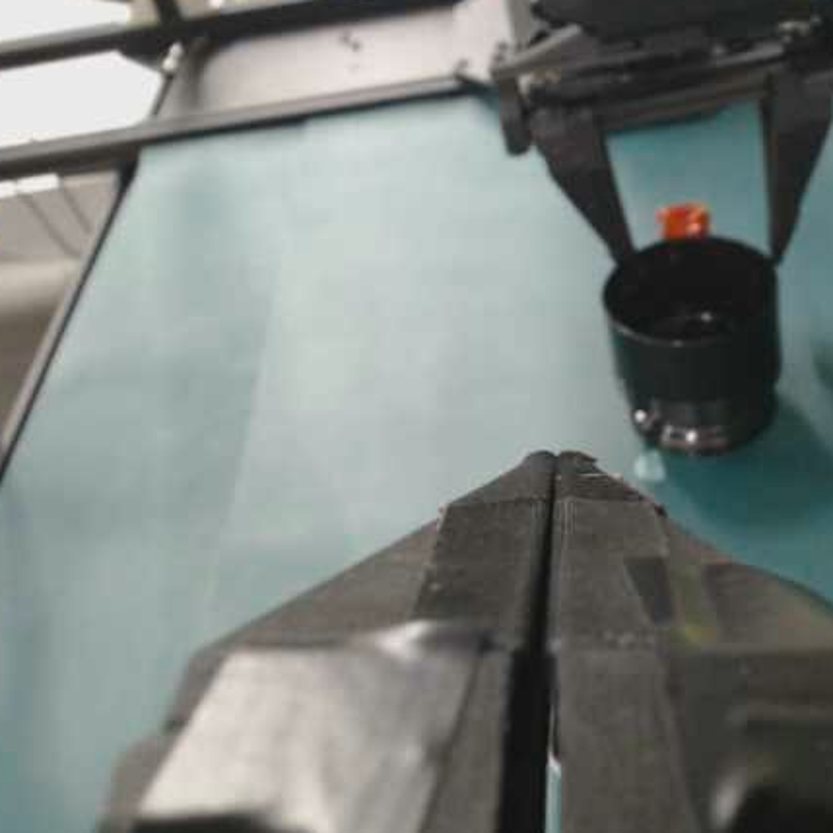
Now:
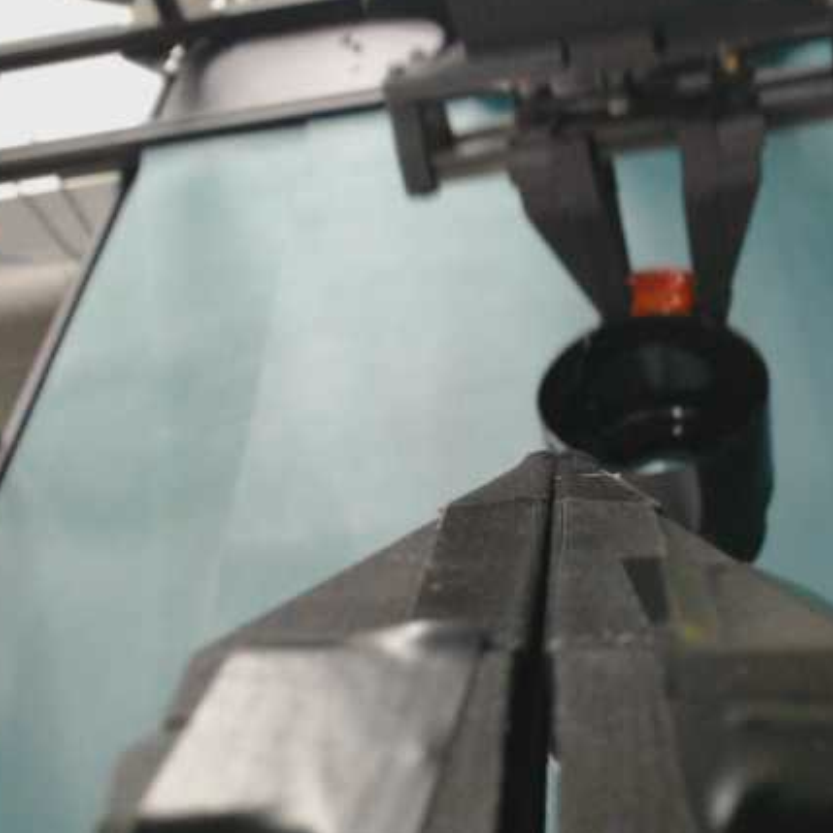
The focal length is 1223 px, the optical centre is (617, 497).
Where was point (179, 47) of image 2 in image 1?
[178, 46]
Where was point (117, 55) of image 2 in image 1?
[115, 54]
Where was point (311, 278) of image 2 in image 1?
[310, 278]
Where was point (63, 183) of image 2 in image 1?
[61, 182]
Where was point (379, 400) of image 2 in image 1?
[378, 400]
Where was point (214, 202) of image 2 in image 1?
[213, 202]
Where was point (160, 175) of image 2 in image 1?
[159, 174]
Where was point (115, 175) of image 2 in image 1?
[114, 174]
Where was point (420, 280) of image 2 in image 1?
[419, 280]
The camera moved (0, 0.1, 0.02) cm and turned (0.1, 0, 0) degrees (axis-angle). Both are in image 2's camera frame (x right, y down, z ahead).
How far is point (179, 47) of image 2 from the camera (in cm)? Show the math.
Same point in image 1: (178, 46)
Lens distortion: too large to triangulate
Depth ≈ 89.5 cm
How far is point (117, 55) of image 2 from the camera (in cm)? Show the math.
Same point in image 1: (115, 54)
Lens distortion: too large to triangulate
Depth ≈ 90.6 cm
